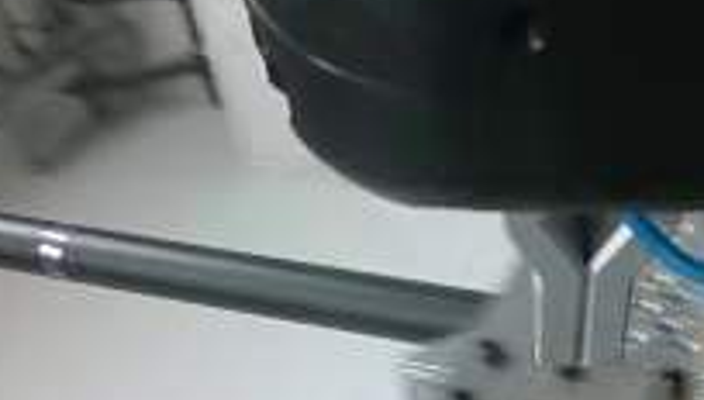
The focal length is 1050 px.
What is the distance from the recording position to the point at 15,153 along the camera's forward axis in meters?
2.277

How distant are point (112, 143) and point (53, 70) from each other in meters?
0.182

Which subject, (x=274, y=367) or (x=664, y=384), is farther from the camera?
(x=274, y=367)

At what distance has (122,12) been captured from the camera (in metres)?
2.256

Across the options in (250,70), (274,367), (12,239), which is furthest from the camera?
(250,70)

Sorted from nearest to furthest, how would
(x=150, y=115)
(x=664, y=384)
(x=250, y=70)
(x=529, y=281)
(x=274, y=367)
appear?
(x=664, y=384)
(x=529, y=281)
(x=274, y=367)
(x=250, y=70)
(x=150, y=115)

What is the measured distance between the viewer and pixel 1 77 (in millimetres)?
2106

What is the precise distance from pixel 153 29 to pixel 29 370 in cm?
84.6

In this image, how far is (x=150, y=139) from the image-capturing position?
223.6 cm

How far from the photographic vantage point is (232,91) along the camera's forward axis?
1.965 metres

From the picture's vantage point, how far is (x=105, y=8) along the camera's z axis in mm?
2243

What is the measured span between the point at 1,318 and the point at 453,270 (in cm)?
75.1

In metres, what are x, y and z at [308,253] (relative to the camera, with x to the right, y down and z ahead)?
(-0.071, 0.090, 1.773)

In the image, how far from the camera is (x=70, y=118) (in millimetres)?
2295

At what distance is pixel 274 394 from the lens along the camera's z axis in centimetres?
152.8

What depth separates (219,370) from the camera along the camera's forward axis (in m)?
1.597

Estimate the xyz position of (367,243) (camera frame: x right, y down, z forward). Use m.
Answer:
(0.026, 0.072, 1.770)

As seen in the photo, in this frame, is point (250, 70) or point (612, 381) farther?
point (250, 70)

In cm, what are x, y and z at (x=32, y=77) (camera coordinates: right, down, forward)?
(-59.6, -22.8, 211.7)

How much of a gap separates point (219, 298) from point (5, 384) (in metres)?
1.238

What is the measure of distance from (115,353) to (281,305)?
1.225 m

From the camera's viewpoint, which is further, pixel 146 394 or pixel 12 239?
pixel 146 394

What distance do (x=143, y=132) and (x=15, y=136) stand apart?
0.817 feet
